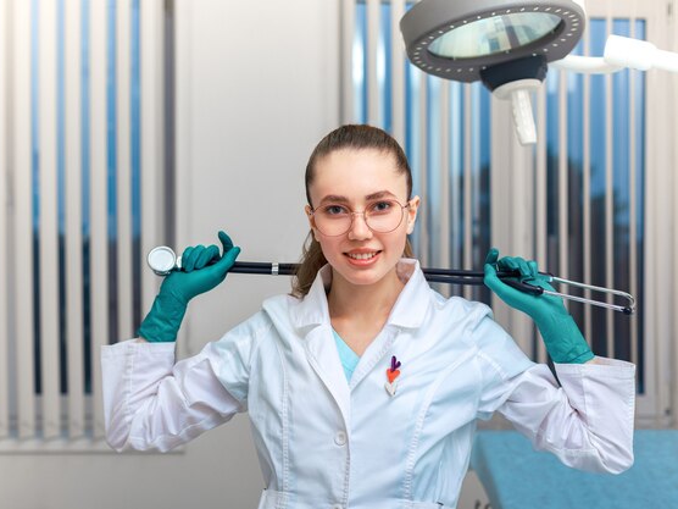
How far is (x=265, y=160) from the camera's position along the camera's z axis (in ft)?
7.42

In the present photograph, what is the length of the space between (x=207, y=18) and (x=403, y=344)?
1421 millimetres

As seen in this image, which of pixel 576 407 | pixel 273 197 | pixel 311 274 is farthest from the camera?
pixel 273 197

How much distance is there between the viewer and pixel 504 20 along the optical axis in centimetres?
107

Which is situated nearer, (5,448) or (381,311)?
(381,311)

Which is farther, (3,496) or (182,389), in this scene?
(3,496)

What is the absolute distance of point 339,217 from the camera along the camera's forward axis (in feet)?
3.87

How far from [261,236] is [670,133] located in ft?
4.39

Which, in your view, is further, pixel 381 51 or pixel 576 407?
pixel 381 51

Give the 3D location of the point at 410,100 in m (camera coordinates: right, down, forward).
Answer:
(0.23, -0.49, 2.41)

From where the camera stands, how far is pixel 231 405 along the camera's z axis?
130cm

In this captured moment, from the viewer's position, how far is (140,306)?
7.88 feet

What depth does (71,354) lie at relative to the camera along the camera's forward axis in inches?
92.7

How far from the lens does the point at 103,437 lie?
2.36 m

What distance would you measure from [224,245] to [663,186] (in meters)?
1.63

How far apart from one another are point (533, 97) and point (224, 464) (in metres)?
1.50

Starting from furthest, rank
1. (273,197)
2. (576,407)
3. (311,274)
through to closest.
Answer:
1. (273,197)
2. (311,274)
3. (576,407)

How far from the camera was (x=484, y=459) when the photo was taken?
5.96ft

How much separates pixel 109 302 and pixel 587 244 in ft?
5.05

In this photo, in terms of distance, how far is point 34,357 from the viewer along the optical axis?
242cm

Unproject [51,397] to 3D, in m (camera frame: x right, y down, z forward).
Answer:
(-0.90, 0.45, 2.36)

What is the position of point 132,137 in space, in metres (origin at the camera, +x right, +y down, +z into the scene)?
(-0.65, -0.37, 2.40)

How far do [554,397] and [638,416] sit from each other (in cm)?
156
